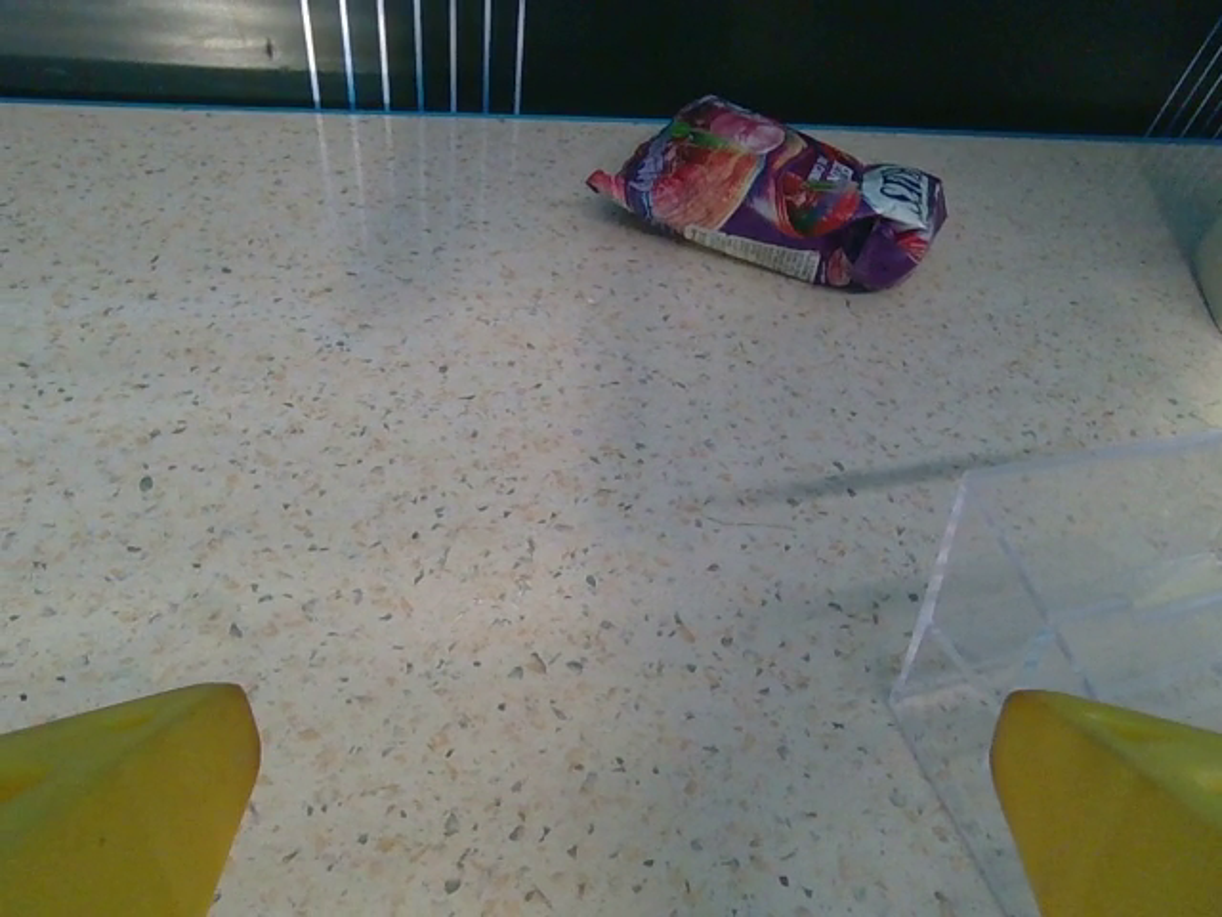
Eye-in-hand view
[request] How long is the purple snack packet in actual size (cm)? No need to be exact.
[reply] Measured along its longest side, the purple snack packet is about 13 centimetres.
[request] Need depth of the purple snack packet from the camera. In cm, please. No need to be exact.
[reply] From the viewpoint of this photo, the purple snack packet is 30 centimetres away.
